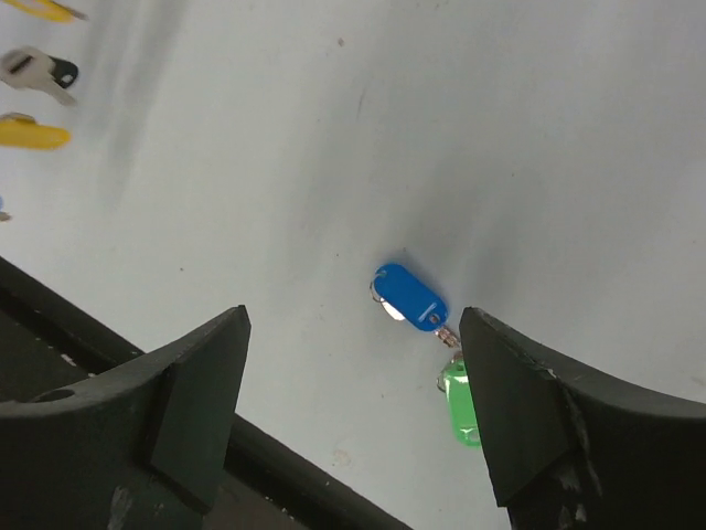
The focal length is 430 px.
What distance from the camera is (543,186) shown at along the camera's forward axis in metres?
0.23

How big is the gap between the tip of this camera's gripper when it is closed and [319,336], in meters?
0.13

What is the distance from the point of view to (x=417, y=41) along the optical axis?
24.3 centimetres

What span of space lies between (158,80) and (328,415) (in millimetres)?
253

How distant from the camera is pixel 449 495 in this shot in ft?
0.87

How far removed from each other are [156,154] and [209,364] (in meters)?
0.24

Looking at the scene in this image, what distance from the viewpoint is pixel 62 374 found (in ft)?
1.11

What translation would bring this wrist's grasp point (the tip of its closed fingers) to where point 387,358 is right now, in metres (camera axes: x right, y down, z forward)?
(0.020, 0.039, 0.118)

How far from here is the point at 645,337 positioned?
224 millimetres

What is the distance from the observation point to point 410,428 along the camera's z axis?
0.27m

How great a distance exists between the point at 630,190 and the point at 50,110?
390 mm

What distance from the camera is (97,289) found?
323 mm

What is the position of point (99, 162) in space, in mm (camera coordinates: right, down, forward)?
(-187, -76, 310)

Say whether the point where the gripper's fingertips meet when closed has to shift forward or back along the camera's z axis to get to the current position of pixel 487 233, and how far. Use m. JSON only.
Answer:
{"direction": "forward", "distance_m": 0.092}

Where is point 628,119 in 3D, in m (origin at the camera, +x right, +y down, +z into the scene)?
(0.138, -0.075, 0.218)

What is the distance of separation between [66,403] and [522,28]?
0.840ft

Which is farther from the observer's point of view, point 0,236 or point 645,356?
point 0,236

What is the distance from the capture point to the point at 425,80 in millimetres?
244

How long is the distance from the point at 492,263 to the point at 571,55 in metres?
0.12

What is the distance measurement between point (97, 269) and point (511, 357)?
32.0 cm

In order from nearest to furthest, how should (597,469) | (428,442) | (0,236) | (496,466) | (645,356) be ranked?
(597,469) < (496,466) < (645,356) < (428,442) < (0,236)

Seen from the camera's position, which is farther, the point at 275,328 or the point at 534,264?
the point at 275,328

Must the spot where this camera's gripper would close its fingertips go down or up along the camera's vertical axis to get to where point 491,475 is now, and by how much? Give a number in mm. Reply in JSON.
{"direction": "down", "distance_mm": 40}

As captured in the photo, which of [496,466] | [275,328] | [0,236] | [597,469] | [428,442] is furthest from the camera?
[0,236]

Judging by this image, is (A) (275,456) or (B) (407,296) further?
(A) (275,456)

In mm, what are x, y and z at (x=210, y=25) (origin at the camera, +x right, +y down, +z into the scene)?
(-96, -156, 277)

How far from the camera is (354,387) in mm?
276
